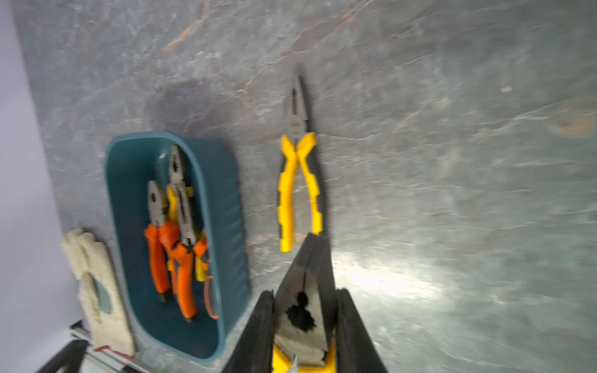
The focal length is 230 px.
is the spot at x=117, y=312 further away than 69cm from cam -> No.
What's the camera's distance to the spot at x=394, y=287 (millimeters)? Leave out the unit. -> 233
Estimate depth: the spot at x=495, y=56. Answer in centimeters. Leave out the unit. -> 16.5
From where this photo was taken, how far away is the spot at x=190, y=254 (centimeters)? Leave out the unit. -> 31.3
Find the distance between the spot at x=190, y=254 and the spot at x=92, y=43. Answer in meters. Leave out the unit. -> 0.337
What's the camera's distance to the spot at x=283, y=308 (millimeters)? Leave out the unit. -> 87
